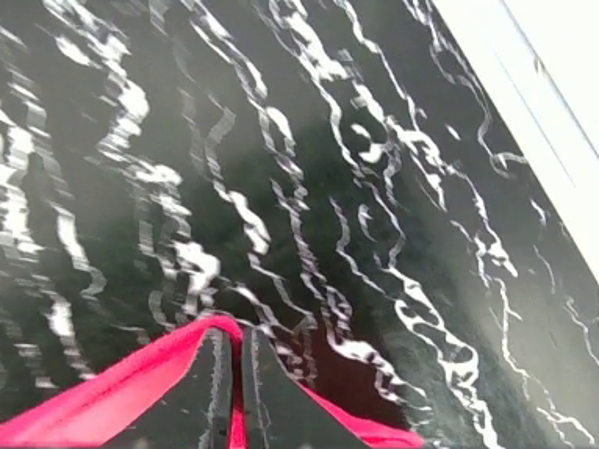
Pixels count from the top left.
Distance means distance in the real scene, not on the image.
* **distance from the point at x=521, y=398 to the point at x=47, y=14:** 50.2 cm
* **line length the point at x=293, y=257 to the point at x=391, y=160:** 10.7 cm
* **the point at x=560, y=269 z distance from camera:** 46.1 cm
